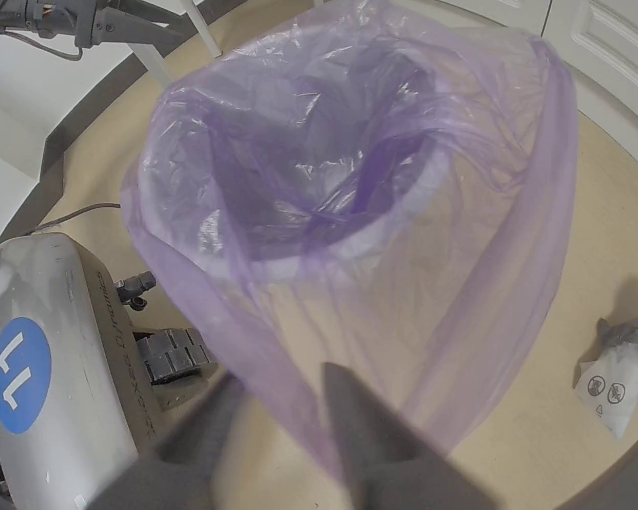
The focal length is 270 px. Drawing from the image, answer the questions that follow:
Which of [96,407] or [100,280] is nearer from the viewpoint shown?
[96,407]

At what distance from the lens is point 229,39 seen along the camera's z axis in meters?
0.650

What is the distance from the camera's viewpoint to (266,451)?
0.296 m

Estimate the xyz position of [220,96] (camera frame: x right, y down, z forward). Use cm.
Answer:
(-8.7, -14.4, 20.7)

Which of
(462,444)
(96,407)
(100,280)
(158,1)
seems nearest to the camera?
(96,407)

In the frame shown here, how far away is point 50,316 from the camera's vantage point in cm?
13.6

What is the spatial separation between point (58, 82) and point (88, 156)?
31.6 centimetres

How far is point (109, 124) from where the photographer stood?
2.153ft

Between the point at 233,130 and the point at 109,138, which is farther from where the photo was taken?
the point at 109,138

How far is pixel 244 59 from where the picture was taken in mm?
199

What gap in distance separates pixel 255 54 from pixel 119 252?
48.9 cm

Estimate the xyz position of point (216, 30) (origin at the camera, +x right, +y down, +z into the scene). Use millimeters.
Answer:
(-342, -792, 699)

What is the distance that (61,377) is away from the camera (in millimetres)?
114

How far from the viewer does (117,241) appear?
1.563 feet

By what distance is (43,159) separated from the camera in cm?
56.2

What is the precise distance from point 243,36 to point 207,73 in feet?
2.267

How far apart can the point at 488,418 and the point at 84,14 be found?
1.875ft

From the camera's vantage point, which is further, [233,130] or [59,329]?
[233,130]

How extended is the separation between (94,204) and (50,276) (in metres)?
0.553

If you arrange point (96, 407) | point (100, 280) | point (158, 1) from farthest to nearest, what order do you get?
point (158, 1) → point (100, 280) → point (96, 407)

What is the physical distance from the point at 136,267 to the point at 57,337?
1.183 ft

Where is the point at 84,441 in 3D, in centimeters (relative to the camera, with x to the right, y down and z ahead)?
(-13.2, 11.7, 10.3)

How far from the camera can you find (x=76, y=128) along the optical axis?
67.3 cm
